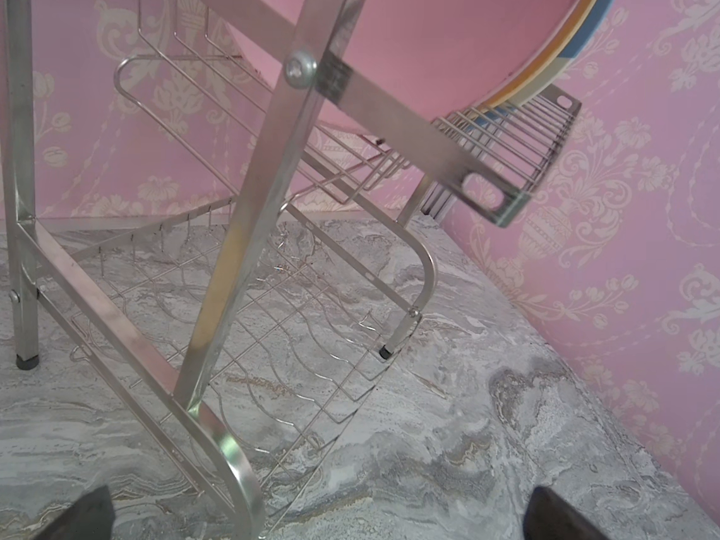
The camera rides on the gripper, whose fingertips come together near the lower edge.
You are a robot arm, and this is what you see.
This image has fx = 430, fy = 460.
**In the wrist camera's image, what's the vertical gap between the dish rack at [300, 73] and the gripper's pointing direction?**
Estimate: 3.1 inches up.

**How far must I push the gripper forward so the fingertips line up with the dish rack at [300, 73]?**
Around 2.9 inches forward.

